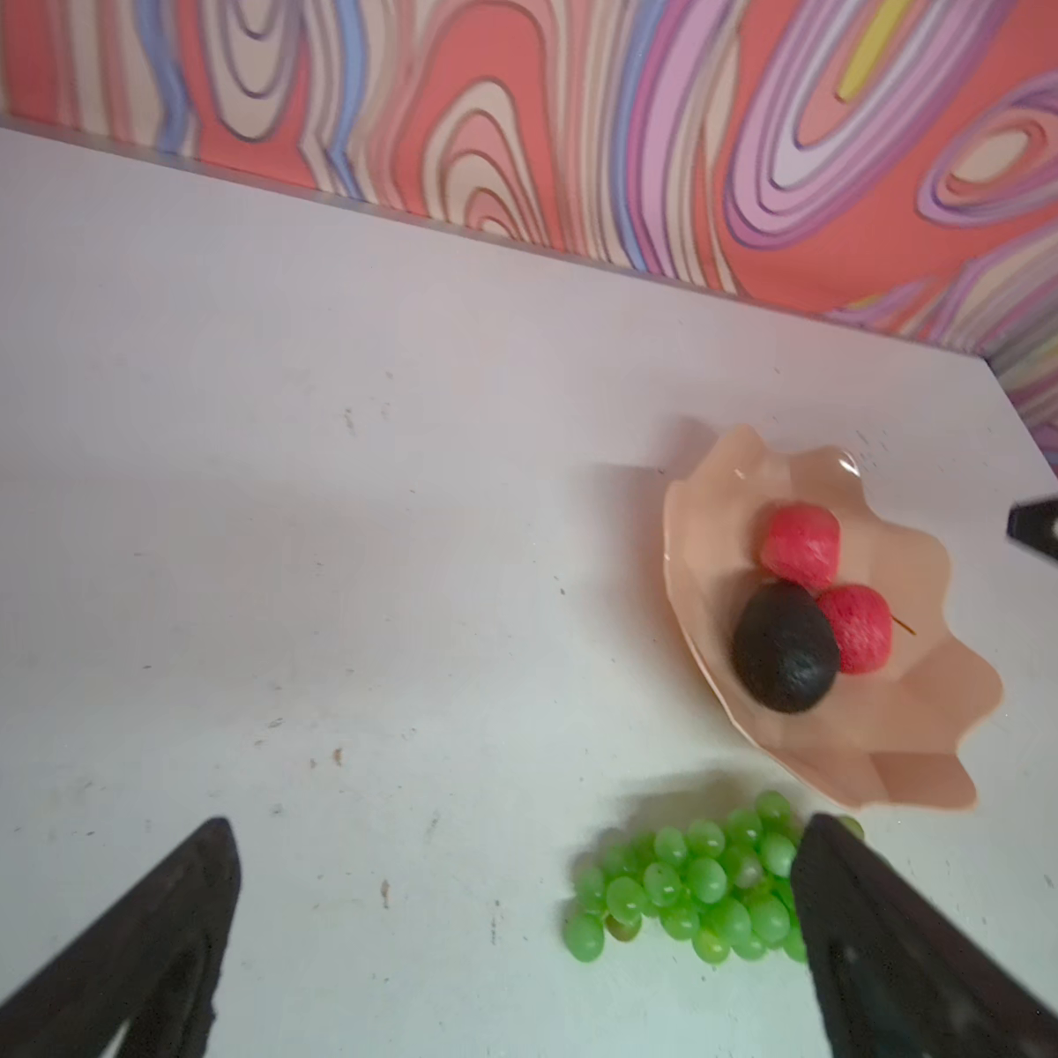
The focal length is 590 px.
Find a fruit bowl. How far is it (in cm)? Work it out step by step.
Position in the image: (869, 747)
Endpoints: (675, 482), (957, 749)
Size in the image = sqrt((957 - 675)^2 + (749 - 482)^2) = 388 px
True size: about 24.3 cm
Distance = focal length * true size / size in the image = 590 * 24.3 / 388 = 37.0 cm
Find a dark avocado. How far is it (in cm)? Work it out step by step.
Position in the image: (781, 641)
Endpoints: (738, 675), (827, 622)
Size in the image = sqrt((827 - 738)^2 + (675 - 622)^2) = 104 px
True size: about 6.4 cm
Distance = focal length * true size / size in the image = 590 * 6.4 / 104 = 36.3 cm
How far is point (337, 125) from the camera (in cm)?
48.4
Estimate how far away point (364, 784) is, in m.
0.303
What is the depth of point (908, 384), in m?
0.678
